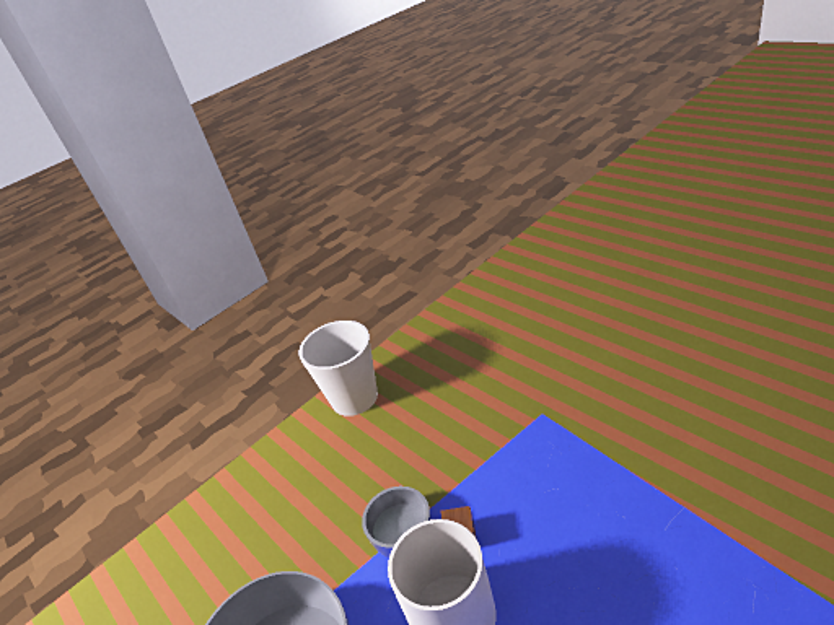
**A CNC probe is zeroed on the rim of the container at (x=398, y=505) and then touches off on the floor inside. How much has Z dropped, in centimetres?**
2

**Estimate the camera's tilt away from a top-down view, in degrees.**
53

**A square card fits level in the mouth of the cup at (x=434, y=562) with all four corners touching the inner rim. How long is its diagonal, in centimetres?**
6

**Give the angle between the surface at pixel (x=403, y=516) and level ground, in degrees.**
0

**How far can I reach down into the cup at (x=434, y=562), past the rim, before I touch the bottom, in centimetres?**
8

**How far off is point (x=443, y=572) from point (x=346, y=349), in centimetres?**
28

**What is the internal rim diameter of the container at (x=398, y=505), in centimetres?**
6

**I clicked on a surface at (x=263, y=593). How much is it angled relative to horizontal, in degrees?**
83

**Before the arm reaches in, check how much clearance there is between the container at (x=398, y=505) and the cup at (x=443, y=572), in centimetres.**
3

